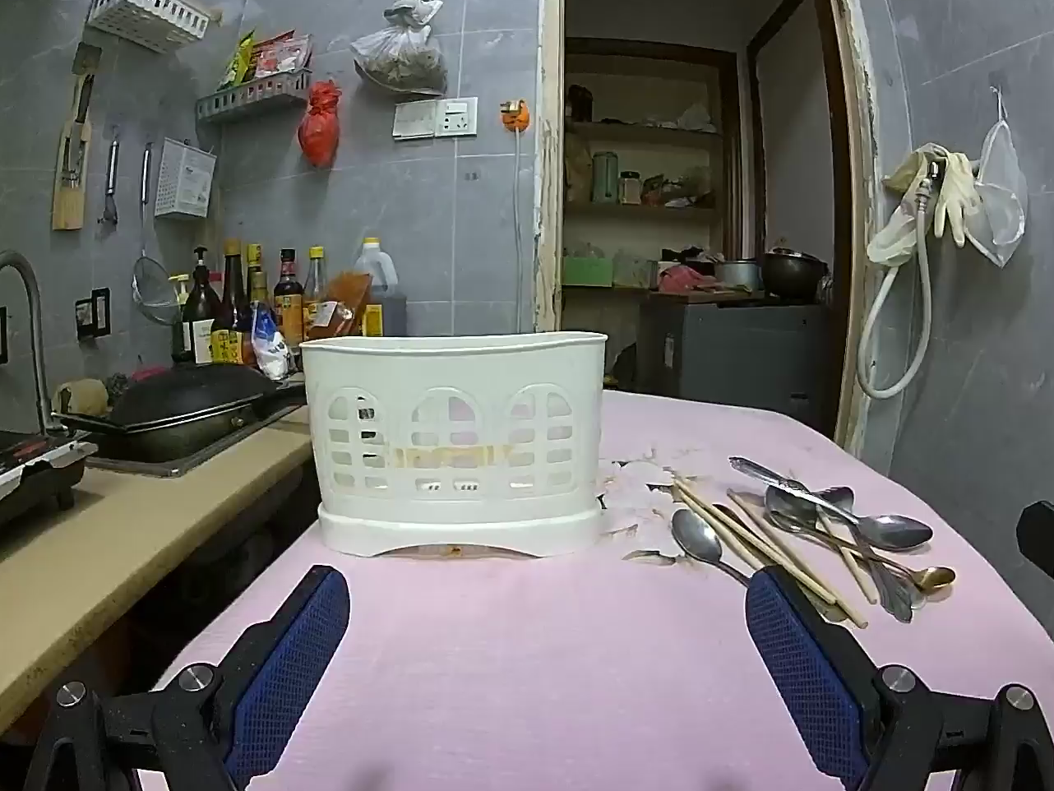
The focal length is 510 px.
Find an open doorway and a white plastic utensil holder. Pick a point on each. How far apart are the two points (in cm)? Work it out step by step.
Open doorway: pixel (688, 205), depth ≈ 203.2 cm
White plastic utensil holder: pixel (455, 443), depth ≈ 27.8 cm
Gap in the image plane ≈ 123.6 cm
Depth gap = 203.2 - 27.8 = 175.4 cm
Straight-line distance = sqrt(gap in the image plane^2 + depth gap^2) = sqrt(123.6^2 + 175.4^2) = 214.6 cm
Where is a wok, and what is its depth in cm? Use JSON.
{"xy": [187, 402], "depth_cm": 50.8}
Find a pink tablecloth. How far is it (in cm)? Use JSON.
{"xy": [540, 699], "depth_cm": 18.5}
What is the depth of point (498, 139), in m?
0.86
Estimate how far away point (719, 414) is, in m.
0.62
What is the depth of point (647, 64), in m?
1.84
